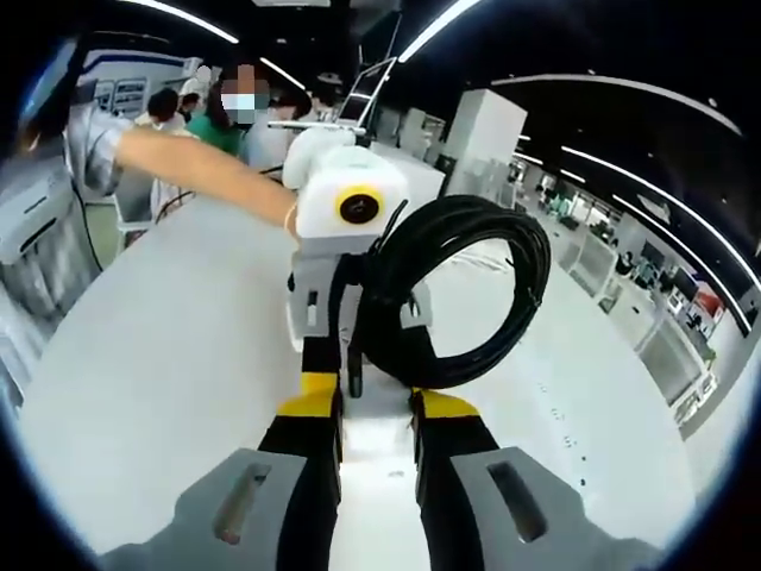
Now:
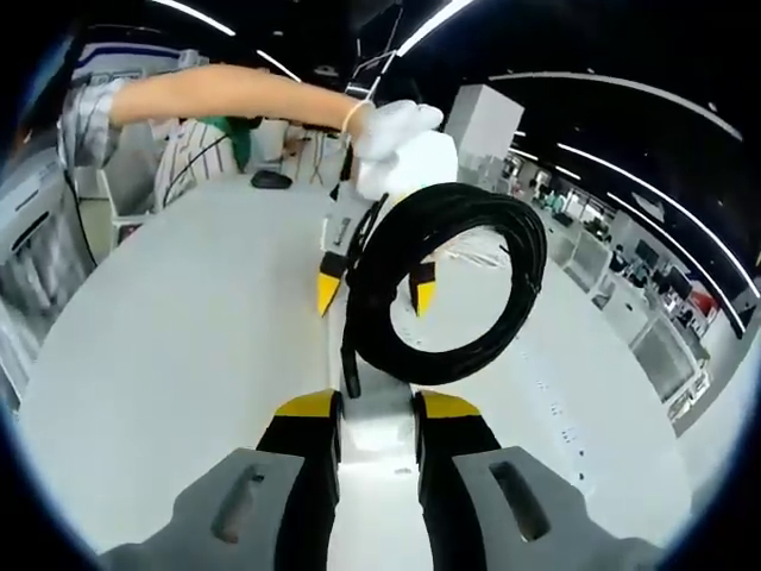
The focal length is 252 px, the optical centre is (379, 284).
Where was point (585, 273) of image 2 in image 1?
[591, 276]
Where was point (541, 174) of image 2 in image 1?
[546, 178]
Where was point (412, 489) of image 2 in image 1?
[410, 490]
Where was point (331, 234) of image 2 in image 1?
moved
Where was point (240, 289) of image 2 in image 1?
[246, 295]
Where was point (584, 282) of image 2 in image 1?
[590, 286]
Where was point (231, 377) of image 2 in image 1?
[236, 379]
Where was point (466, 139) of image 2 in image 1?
[471, 144]
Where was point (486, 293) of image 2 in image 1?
[490, 298]
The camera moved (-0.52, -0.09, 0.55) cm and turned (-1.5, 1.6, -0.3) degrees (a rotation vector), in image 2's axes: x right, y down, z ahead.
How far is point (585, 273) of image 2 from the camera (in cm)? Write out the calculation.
Same point in image 1: (591, 276)
Lens distortion: too large to triangulate
Estimated depth ≈ 163.0 cm
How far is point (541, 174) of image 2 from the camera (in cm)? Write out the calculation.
Same point in image 1: (546, 178)
Lens distortion: too large to triangulate
Estimated depth ≈ 365.1 cm
